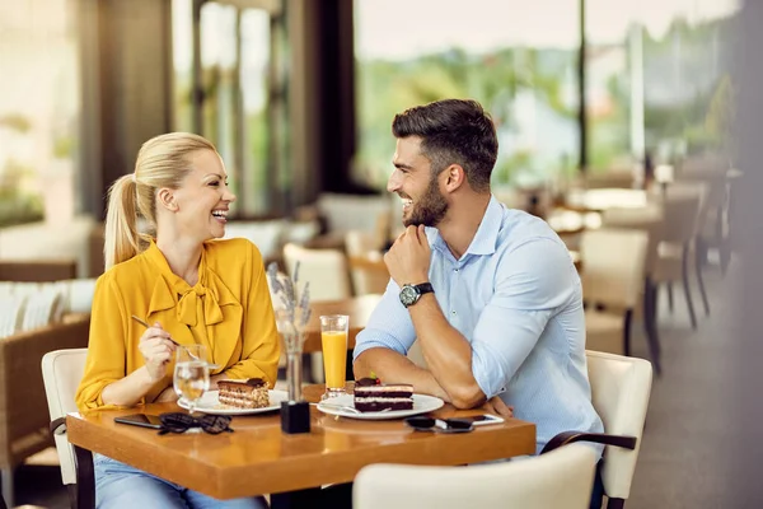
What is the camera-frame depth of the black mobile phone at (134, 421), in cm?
389.1
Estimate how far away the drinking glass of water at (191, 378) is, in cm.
371.1
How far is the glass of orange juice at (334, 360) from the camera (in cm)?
436.7
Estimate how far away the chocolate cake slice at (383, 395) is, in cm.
385.5
